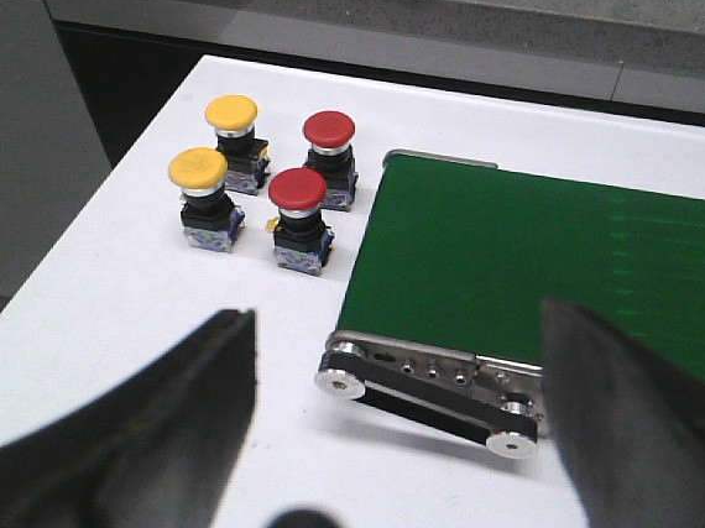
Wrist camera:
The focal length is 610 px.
**If this photo were flipped top-to-bottom, on which side of centre would the yellow button at column 231, row 113 be: left or right?**
left

**If this photo were printed on thin paper, held up to a light and viewed from the back, on which side would the yellow button at column 231, row 113 be: right or left?**
right

